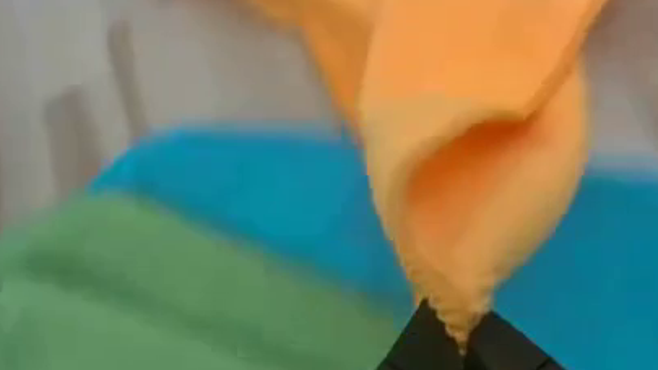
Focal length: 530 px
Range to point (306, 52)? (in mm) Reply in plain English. Measured from the camera, point (306, 52) is 261 mm away.
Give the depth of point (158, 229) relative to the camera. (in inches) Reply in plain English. The z-distance from the camera to point (158, 229) is 9.8 in.
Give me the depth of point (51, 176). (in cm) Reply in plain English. Point (51, 176) appears at a camera distance of 28.3 cm.
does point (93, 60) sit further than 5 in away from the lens Yes
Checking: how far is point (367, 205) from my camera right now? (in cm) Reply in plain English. The camera sees point (367, 205) at a depth of 22.7 cm.
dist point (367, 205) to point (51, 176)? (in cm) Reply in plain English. Point (367, 205) and point (51, 176) sit about 16.6 cm from each other.
